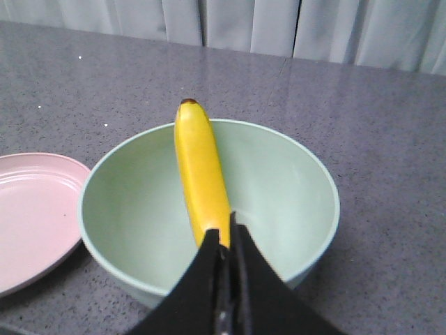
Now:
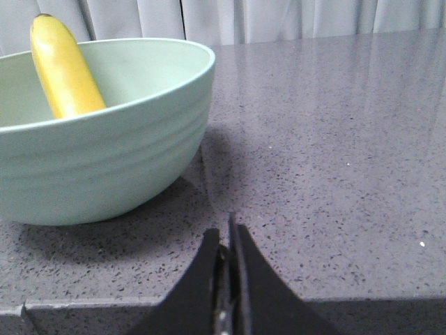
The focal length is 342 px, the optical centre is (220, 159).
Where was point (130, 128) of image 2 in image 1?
hidden
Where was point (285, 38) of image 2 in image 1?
[399, 68]
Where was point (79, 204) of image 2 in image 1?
hidden
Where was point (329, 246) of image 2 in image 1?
out of view
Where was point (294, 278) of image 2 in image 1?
out of view
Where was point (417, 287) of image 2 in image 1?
out of view
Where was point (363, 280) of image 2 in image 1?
out of view
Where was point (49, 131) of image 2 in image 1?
hidden
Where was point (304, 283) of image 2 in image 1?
out of view
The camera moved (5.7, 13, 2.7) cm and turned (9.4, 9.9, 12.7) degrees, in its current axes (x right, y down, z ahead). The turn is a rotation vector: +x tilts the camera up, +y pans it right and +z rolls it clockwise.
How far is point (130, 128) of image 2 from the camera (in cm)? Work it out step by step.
Same point in image 1: hidden, so can't triangulate
Estimated depth ≈ 17.0 cm
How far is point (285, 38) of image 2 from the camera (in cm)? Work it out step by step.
Same point in image 1: (399, 68)
Lens distortion: small
Corrected for the turn = (399, 68) rotated by (-9.4, -9.9, -12.7) degrees = (309, 103)
Shift in y = 103 - 38 = 65 px
Pixels from centre = 103 - 159 = -56 px
Depth = (focal length · move down - pixels from centre · move ahead) / shift = (342 · 13 - (-56) · 2.7) / 65 = (4446 - (-151.2)) / 65 = 4597.2 / 65 = 70.7 cm
